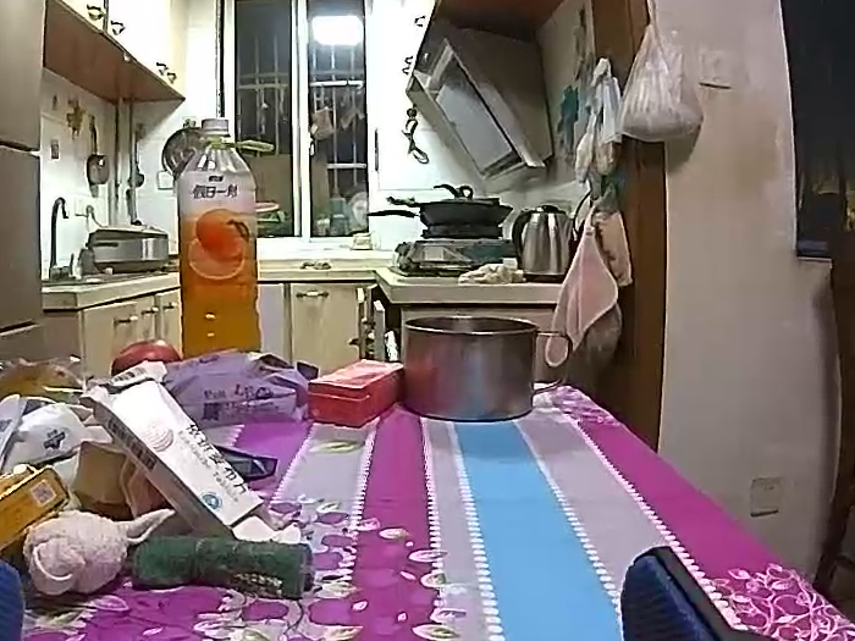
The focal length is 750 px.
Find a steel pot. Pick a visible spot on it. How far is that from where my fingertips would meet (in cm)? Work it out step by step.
Where the fingertips would meet: pixel (327, 549), depth ≈ 12.9 cm
Steel pot: pixel (468, 370), depth ≈ 60.5 cm
Forward = object depth − fingertip depth = 60.5 − 12.9 = 47.6 cm
Right of the fingertips ≈ 11.8 cm
Down from the fingertips ≈ -1.4 cm
Total distance = √(forward² + right² + down²) = √(47.6² + 11.8² + (-1.4)²) = 49.1 cm
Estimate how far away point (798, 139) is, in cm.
145.0
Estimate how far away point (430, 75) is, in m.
2.734
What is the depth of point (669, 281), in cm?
146.8
